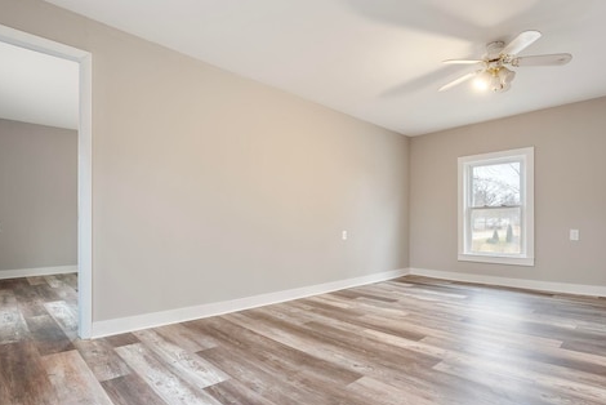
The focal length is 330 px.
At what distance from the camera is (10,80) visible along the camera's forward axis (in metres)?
4.18

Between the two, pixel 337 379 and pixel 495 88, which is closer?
pixel 337 379

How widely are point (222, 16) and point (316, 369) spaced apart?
8.68 ft

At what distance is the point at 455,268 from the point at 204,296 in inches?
155

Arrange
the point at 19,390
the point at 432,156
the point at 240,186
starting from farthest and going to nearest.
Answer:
1. the point at 432,156
2. the point at 240,186
3. the point at 19,390

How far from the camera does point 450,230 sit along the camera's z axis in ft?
17.2

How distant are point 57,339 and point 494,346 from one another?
3.34m

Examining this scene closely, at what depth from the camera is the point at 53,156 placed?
6.06 metres

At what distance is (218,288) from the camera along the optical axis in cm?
335

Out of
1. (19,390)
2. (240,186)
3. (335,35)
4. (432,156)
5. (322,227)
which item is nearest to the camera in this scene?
(19,390)

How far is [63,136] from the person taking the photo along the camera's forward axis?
6.19 meters

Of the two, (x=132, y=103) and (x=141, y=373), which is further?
(x=132, y=103)

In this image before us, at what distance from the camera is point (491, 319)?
293cm

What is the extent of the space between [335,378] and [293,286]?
213cm

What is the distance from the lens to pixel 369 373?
1938 mm

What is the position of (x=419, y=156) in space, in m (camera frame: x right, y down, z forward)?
(2.08, -0.79, 5.76)

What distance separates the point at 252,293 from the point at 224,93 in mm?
2116

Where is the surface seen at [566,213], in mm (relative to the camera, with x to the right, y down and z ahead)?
(3480, 150, 4122)

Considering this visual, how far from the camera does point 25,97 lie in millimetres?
4704

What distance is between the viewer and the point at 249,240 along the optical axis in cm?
362

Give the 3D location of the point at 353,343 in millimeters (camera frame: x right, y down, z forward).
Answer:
(396, 1085, 2435)

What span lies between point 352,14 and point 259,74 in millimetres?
1343

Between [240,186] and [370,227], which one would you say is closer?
[240,186]
